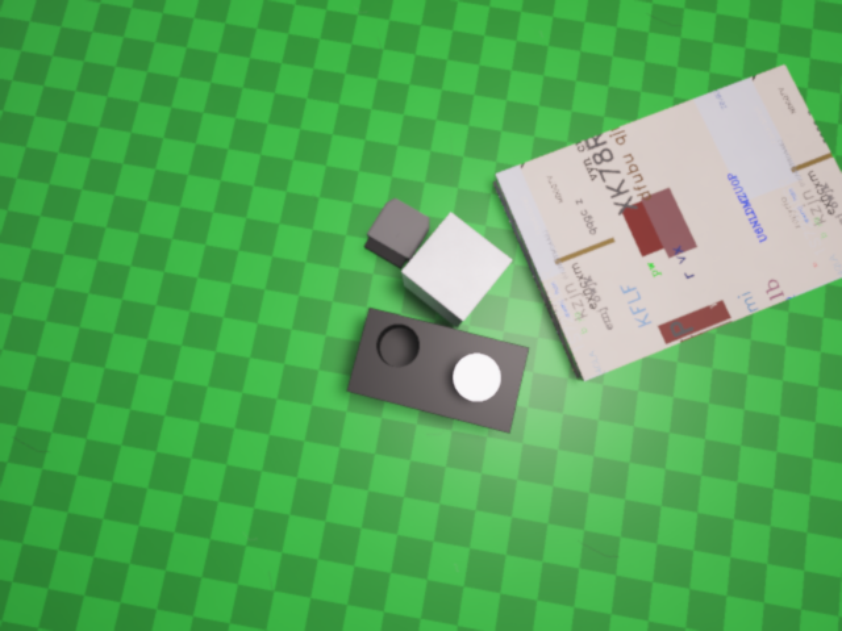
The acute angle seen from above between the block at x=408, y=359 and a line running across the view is 14°.
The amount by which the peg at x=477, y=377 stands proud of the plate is 1.2 cm.
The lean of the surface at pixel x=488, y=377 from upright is 90°.
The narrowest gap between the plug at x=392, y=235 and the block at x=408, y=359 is 3.4 cm.
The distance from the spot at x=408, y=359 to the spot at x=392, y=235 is 8.3 cm.
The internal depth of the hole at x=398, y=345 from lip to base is 2.7 cm.
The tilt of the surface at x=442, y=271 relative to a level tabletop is 0°.
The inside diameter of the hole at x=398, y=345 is 2.5 cm.
